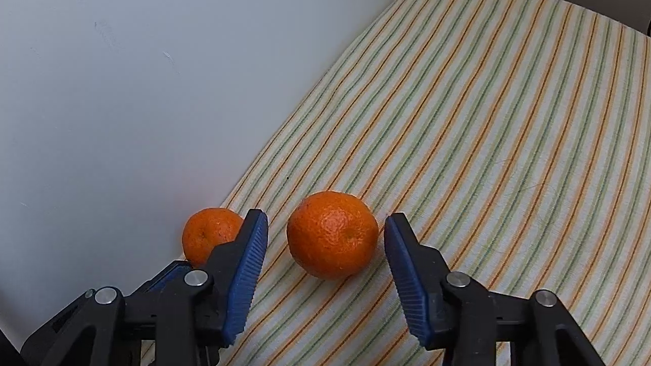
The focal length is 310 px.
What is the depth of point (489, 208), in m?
0.106
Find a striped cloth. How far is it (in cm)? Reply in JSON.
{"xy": [542, 143], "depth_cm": 10.5}
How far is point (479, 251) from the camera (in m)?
0.100
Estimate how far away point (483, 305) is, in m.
0.057
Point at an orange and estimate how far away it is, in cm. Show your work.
Pixel: (332, 232)
Endpoints: (286, 227), (376, 243)
Size in the image = √((376 - 286)² + (243 - 227)²) = 91 px
Actual size ≈ 3.5 cm
Depth = focal length × actual size / size in the image = 310 × 3.5 / 91 = 11.9 cm
